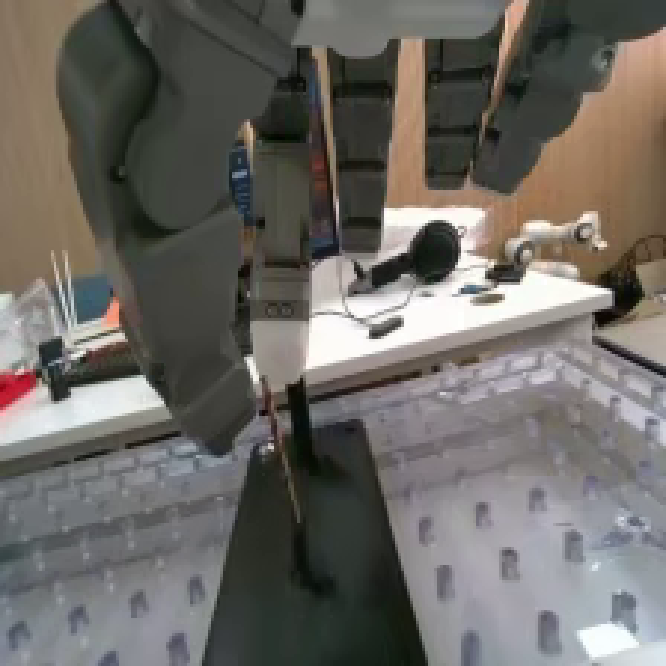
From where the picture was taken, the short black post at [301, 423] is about 215 mm away.
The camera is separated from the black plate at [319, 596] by 141 mm.
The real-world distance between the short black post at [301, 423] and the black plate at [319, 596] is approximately 81 mm.
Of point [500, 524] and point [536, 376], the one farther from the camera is point [536, 376].
